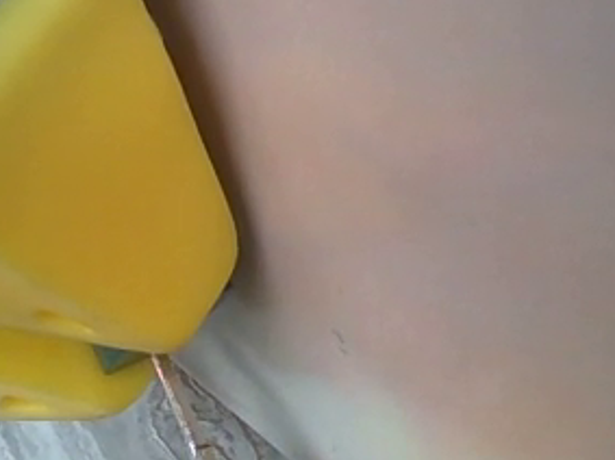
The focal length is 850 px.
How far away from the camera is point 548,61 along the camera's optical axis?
54 millimetres

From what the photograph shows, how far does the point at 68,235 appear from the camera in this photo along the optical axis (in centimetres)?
7.2

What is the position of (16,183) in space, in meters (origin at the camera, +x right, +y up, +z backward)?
(-0.024, 0.004, -0.067)

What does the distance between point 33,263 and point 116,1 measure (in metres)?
0.025

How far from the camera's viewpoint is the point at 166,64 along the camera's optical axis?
0.081 metres

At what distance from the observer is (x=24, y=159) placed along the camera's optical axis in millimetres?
68

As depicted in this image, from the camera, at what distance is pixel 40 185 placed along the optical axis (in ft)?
0.227

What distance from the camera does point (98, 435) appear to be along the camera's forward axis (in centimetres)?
22.6

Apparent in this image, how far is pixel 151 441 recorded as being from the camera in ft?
0.728

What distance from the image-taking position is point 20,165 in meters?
0.067

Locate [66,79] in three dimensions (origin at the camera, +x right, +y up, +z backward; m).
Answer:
(-0.020, 0.013, -0.071)

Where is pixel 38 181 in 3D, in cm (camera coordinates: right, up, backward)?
(-2.2, 0.4, -6.9)

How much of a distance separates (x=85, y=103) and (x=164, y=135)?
1.0cm

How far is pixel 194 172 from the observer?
0.280 feet

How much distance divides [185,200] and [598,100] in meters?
0.044
